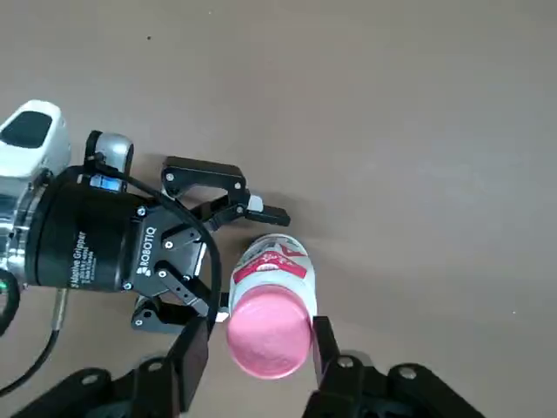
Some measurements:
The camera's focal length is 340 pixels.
In three-dimensional space, how far apart are pixel column 130, row 84 and the pink cap at column 268, row 335 (cm)? Format: JSON

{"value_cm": 31.8}

In three-dimensional space, how far apart are pixel column 387, row 236 and pixel column 224, row 331 (cm)? Format: JSON

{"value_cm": 19.8}

In three-dimensional space, how far apart are pixel column 112, row 191 and pixel column 100, row 273 (cm)? Format: JSON

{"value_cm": 5.1}

In three-dimensional space, how far apart are pixel column 357, row 15 and pixel column 406, row 30 (cm)? Format: JSON

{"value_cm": 5.4}

What is the distance between the camera and pixel column 357, row 15 (cm)? Format: JSON

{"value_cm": 35.1}

Compared with the pink cap at column 268, row 335, is pixel column 406, row 30 closer to the camera? Format: JSON

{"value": false}

From this vantage point, how far off is pixel column 224, row 331 (cm)? Format: JSON

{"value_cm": 35.2}

